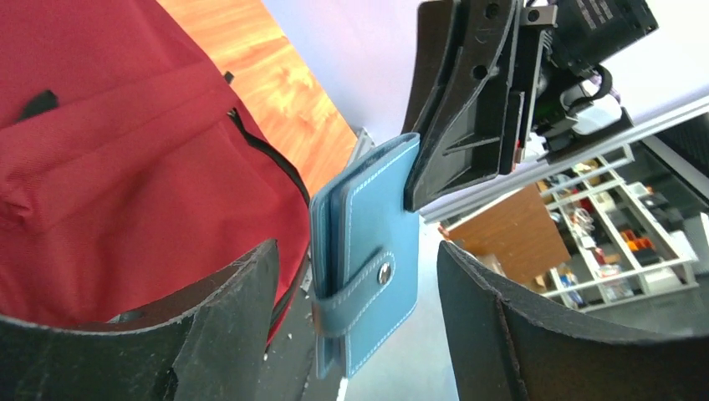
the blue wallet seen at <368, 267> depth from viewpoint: 15 centimeters
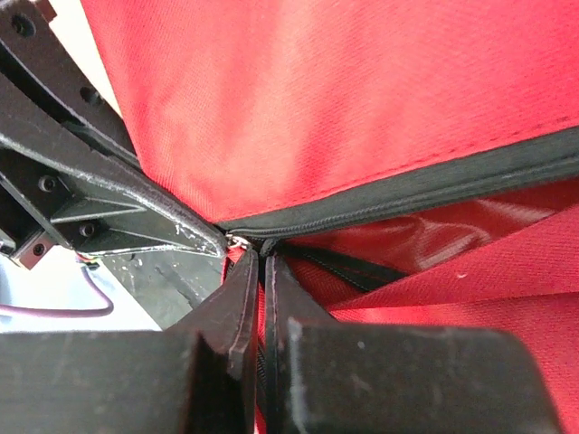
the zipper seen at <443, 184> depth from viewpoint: 11 centimeters
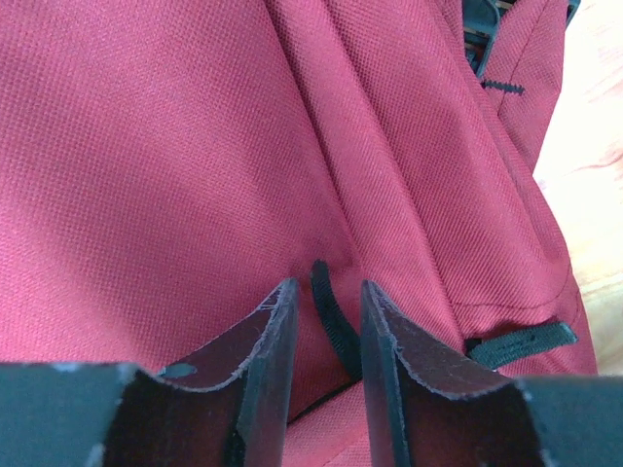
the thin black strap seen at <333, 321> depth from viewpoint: 15 centimeters
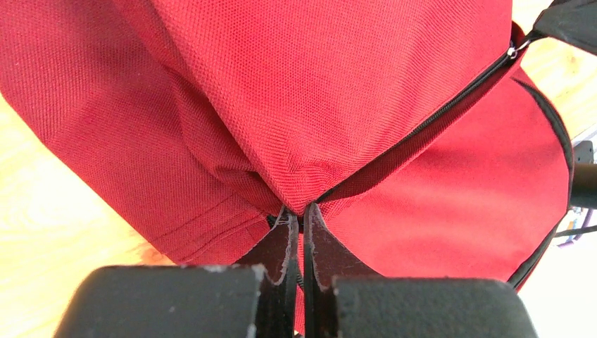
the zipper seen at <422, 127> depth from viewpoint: 16 centimeters
